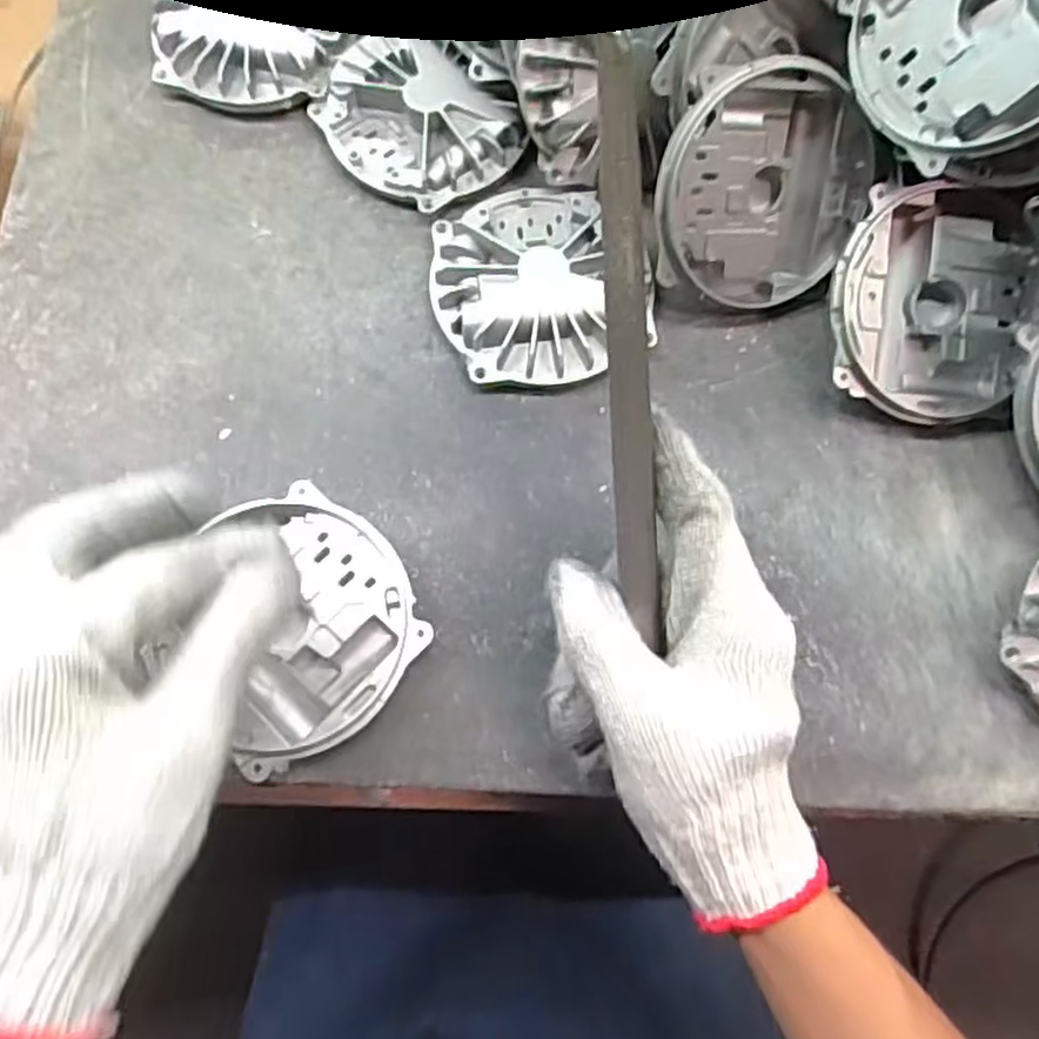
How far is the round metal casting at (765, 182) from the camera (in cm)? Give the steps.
Endpoints: (767, 57), (767, 310)
Physical size ≈ 12.0 cm
Apparent size = 310 - 57 = 253 px
Focal length ≈ 850 px
Depth = focal length × physical size / apparent size = 850 × 12.0 / 253 = 40.3 cm
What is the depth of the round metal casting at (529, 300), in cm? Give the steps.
Endpoints: (521, 187), (521, 388)
Physical size ≈ 9.9 cm
Apparent size = 388 - 187 = 201 px
Depth = focal length × physical size / apparent size = 850 × 9.9 / 201 = 41.9 cm
